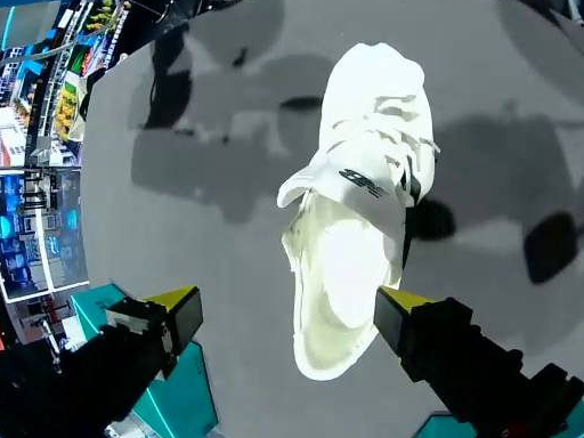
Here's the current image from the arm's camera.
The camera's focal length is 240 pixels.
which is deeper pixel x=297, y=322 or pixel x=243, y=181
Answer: Pixel x=243, y=181
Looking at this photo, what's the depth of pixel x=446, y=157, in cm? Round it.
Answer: 20 centimetres
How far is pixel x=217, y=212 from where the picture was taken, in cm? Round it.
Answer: 32 centimetres
